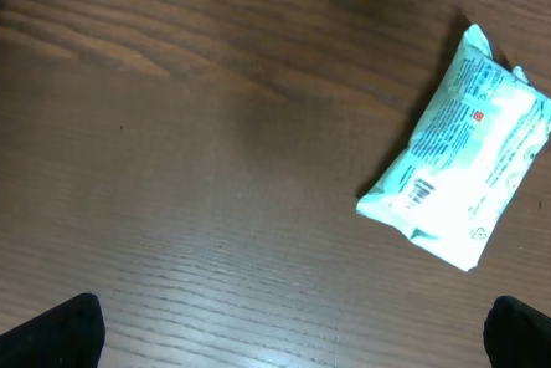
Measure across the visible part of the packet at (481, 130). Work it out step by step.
True span ≈ 13.4 cm
Edges: (412, 242), (521, 68)
Span in pixels = √((521 − 412)² + (242 − 68)²) = 205 px
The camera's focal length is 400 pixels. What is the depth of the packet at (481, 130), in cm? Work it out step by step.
Depth = focal length × true span / span in pixels = 400 × 13.4 / 205 = 26.1 cm
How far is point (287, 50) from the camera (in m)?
0.263
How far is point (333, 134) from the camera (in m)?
0.264
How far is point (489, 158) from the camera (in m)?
0.234
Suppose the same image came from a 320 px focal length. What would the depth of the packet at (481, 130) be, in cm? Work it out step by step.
Depth = focal length × true span / span in pixels = 320 × 13.4 / 205 = 20.9 cm
